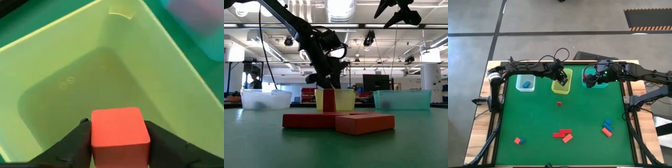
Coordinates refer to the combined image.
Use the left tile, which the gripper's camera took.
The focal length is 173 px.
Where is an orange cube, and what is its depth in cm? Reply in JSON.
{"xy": [120, 141], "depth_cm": 8.3}
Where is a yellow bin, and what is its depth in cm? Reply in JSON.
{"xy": [0, 79], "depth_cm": 11.3}
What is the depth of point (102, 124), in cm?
9.3
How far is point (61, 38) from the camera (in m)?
0.126
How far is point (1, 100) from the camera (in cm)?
11.9
